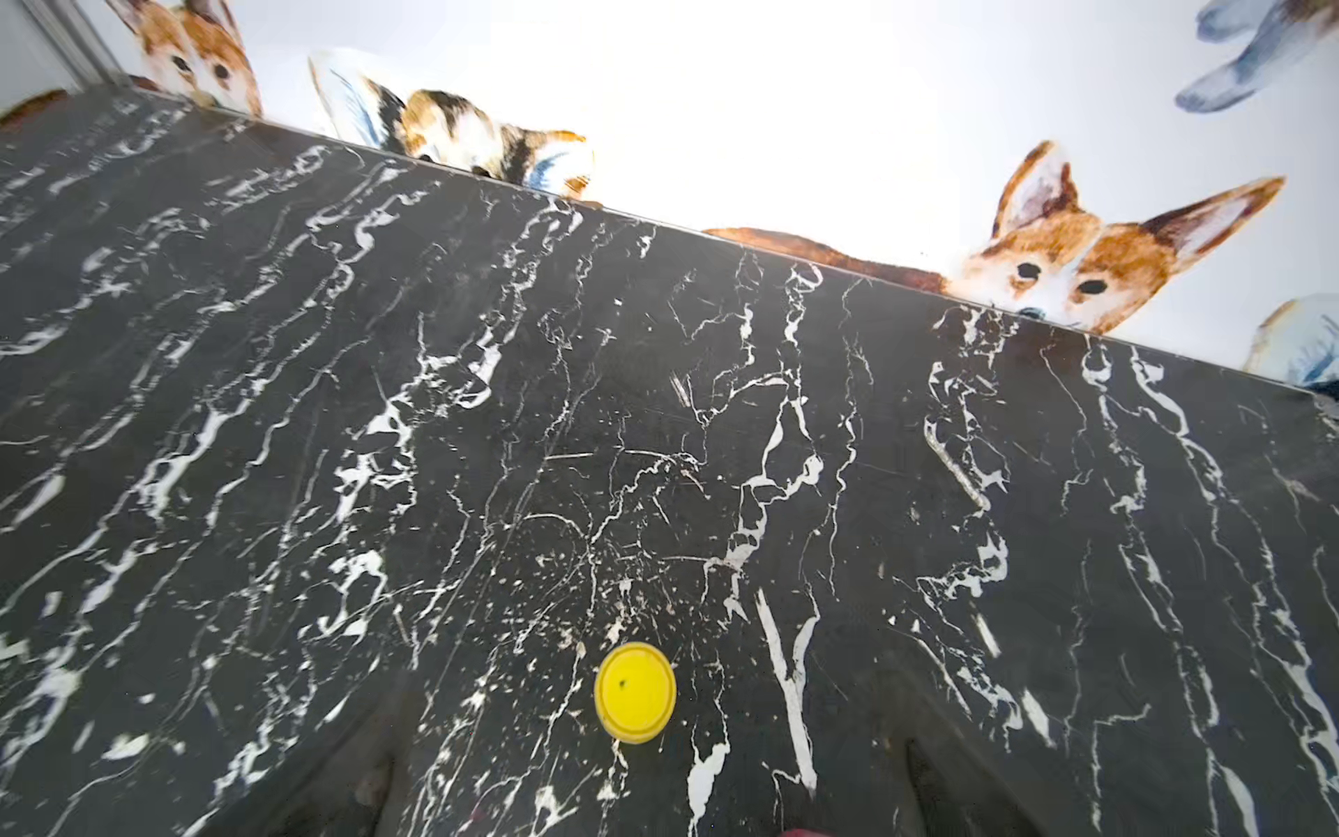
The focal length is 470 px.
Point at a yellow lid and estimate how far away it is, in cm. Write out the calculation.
Position in the image: (634, 681)
Edges: (595, 692), (675, 692)
Apparent size = 675 - 595 = 80 px
True size ≈ 3.2 cm
Depth = focal length × true size / apparent size = 470 × 3.2 / 80 = 18.8 cm
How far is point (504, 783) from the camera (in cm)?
8.1
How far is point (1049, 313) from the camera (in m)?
0.392
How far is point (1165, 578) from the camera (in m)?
0.263
